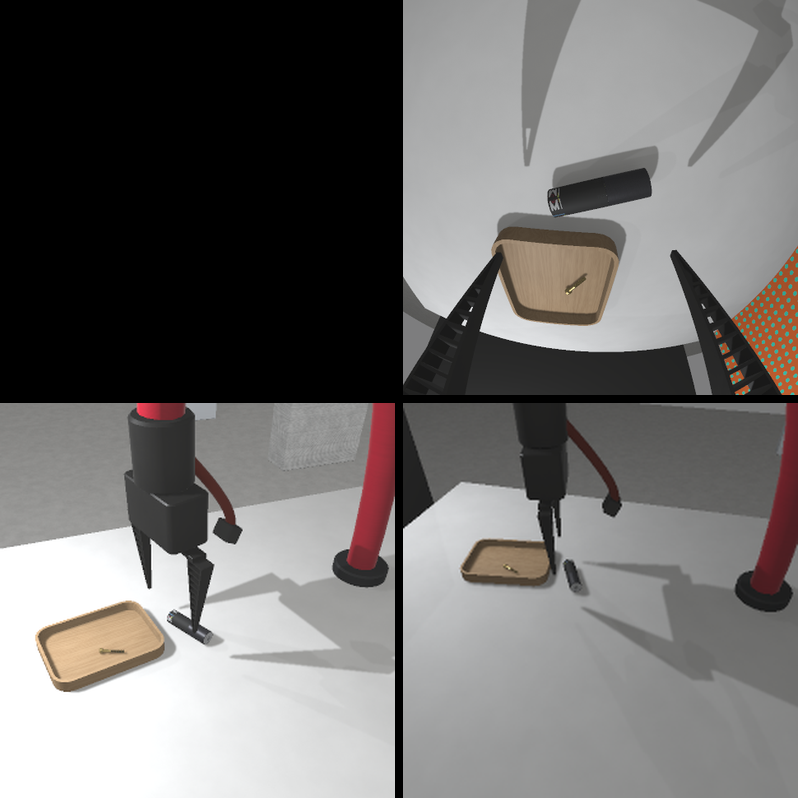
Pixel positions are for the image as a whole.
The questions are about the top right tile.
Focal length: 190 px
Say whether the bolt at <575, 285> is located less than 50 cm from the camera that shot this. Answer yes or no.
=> yes
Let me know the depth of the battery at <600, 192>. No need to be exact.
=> about 12 cm
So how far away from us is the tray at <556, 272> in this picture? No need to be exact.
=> about 18 cm
